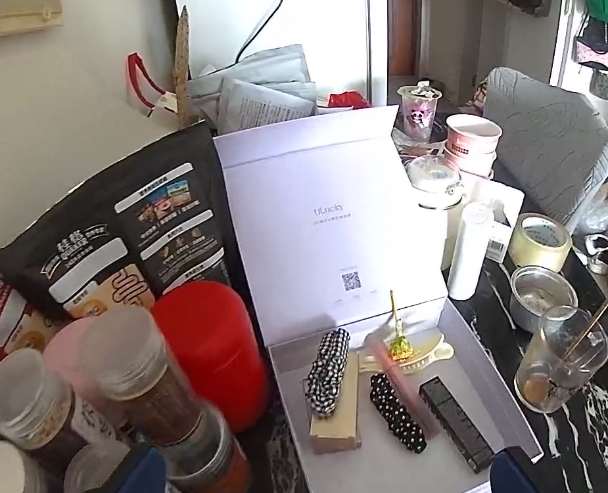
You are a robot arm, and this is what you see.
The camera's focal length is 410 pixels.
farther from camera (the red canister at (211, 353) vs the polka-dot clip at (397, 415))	the polka-dot clip
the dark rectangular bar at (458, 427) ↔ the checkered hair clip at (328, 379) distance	15.2 cm
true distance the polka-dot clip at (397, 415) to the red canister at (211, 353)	20.2 cm
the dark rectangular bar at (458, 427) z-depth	36.7 cm
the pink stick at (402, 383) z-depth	41.4 cm
